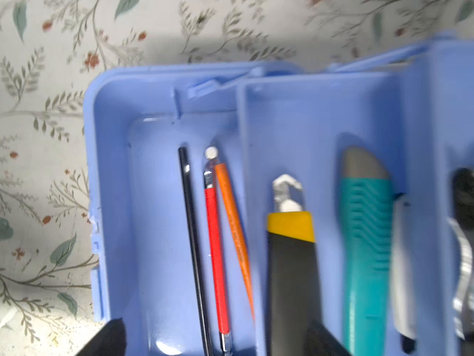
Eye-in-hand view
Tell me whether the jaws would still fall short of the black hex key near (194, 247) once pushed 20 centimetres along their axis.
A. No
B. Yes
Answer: A
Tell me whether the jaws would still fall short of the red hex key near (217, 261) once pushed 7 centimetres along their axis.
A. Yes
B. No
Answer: A
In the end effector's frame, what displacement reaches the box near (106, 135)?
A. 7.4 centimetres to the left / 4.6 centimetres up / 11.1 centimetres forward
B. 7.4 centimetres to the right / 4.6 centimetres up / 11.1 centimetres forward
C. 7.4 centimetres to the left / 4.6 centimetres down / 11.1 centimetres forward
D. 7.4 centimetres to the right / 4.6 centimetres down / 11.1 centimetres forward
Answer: A
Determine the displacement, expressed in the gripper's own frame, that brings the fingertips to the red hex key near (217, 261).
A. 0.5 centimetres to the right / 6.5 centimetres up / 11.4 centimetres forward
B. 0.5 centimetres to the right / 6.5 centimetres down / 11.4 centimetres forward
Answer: B
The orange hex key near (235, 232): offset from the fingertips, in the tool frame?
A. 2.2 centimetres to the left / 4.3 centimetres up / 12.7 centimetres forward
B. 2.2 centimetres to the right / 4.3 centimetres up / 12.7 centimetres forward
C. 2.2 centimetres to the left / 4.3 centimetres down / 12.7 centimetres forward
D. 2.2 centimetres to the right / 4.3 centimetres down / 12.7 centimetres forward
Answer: D
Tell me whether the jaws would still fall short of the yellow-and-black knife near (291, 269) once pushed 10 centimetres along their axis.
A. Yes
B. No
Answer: B
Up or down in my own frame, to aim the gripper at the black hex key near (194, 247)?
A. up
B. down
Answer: B
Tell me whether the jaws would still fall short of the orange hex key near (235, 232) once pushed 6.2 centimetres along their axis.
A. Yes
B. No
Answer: A
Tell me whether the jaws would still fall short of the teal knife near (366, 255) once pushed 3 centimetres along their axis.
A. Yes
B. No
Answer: A
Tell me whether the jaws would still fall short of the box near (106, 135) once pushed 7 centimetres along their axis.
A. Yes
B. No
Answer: A
